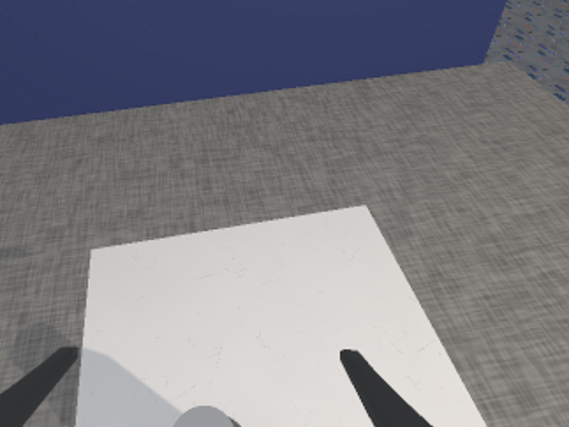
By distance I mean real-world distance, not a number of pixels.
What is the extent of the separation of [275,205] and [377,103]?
0.218 m

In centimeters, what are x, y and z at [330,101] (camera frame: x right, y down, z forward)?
(5.5, -14.5, 54.3)

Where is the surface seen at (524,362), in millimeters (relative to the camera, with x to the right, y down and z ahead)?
(163, 100, 334)

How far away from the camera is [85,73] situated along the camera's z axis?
53.0cm

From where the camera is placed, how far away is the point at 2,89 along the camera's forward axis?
51.5 centimetres

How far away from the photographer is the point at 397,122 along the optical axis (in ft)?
1.695

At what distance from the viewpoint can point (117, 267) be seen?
0.364 metres

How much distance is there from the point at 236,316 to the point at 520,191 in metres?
0.303

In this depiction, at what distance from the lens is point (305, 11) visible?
549 mm

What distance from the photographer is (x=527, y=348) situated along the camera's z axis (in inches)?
13.42

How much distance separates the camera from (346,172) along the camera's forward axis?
17.97 inches

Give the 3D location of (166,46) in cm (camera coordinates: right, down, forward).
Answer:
(-15.7, -22.2, 53.3)

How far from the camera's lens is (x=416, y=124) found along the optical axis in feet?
1.691

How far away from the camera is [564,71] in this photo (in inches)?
87.87
